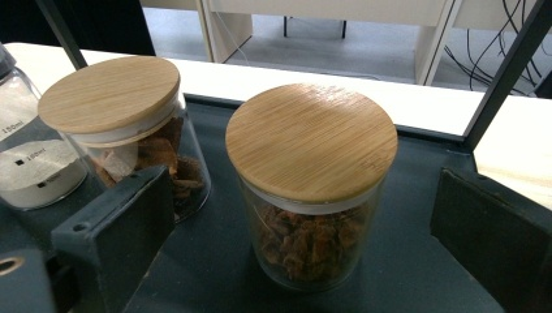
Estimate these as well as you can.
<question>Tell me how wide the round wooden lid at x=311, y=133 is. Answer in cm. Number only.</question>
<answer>6.5</answer>
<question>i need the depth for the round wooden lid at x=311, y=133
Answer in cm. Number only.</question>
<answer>11.3</answer>
